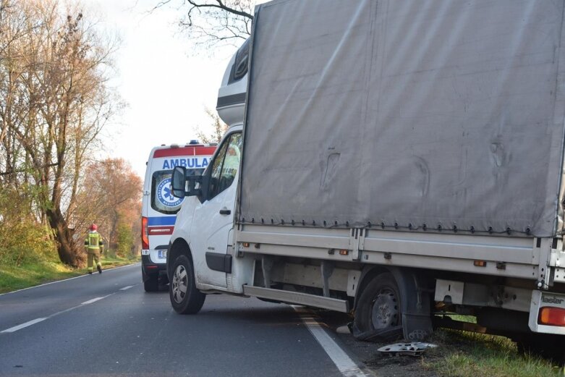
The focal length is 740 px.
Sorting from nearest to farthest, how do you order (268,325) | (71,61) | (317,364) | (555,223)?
(555,223) → (317,364) → (268,325) → (71,61)

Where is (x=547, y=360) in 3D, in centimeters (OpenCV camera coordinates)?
(233, 152, 655)

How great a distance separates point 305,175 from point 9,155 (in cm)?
2303

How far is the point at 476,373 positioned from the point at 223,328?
13.8ft

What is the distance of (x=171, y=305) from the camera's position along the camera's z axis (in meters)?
11.1

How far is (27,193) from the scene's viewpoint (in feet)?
92.0

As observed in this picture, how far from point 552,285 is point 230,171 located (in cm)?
527

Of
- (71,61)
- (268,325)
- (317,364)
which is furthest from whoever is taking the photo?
(71,61)

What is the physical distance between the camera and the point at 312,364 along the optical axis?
6.60m

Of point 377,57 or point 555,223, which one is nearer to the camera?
point 555,223

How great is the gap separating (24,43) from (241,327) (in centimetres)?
2220

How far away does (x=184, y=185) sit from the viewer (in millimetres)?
10297

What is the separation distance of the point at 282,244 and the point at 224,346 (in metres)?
1.36

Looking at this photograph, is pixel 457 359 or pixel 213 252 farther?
pixel 213 252

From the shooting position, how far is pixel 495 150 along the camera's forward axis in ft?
19.6

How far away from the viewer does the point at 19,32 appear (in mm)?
25047

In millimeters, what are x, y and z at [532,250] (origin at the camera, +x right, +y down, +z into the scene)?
(1853, 461, 5504)

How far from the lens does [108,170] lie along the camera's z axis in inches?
1587

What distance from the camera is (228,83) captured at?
31.6 feet

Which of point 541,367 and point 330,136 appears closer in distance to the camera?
point 541,367

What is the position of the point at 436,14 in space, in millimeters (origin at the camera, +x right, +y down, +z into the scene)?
(1371, -1552, 6617)

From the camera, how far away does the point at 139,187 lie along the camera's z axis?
77750mm

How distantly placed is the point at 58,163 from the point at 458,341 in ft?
86.6
